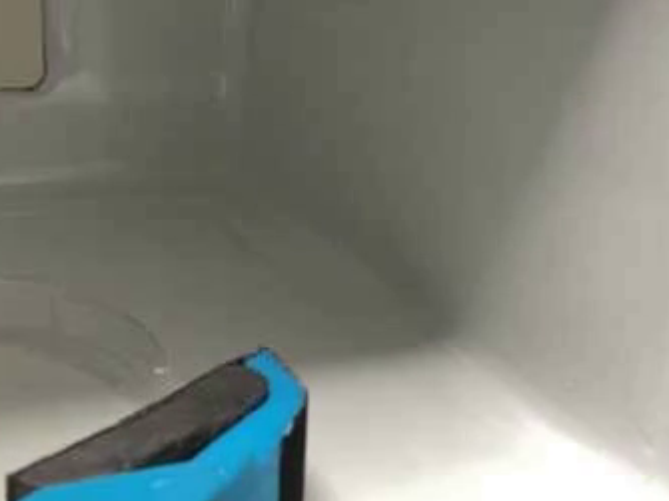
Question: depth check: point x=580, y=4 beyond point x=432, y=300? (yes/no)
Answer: no

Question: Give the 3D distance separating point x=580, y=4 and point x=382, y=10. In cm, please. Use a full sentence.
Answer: A straight line from point x=580, y=4 to point x=382, y=10 would be 8.5 cm long.

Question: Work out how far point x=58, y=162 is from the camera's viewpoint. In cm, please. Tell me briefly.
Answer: The picture puts point x=58, y=162 at a depth of 35.3 cm.

